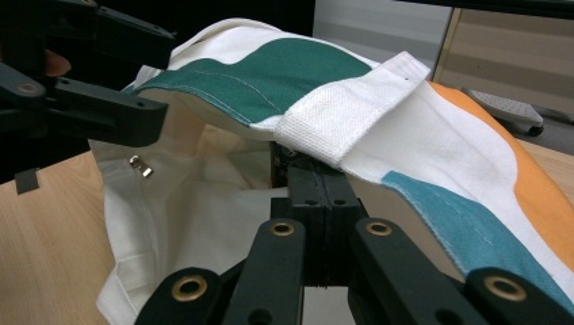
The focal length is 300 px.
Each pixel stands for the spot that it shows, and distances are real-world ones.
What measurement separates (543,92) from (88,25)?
4.949 feet

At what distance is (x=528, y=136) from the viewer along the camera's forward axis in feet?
5.13

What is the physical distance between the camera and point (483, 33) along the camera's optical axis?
1.19 m

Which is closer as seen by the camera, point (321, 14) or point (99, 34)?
point (99, 34)

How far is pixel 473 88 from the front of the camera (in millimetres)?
1306

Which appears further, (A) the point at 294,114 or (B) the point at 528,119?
(B) the point at 528,119

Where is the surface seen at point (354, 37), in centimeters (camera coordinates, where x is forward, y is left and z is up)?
(153.9, -35.4, 65.5)

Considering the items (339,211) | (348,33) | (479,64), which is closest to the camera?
(339,211)

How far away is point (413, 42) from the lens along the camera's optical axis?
135.3cm

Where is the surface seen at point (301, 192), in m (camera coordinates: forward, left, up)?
(0.086, -0.004, -0.009)

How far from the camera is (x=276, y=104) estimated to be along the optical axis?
0.14 metres

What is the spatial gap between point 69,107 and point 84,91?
15 mm

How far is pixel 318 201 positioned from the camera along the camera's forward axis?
82 millimetres

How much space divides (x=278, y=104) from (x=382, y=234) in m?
0.09

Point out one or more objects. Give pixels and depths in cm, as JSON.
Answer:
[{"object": "white handle strap", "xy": [345, 111], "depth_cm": 11.8}]

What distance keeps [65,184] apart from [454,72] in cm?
147.9

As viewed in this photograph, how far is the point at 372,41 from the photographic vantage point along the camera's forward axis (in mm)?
1479

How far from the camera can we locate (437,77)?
1382 millimetres
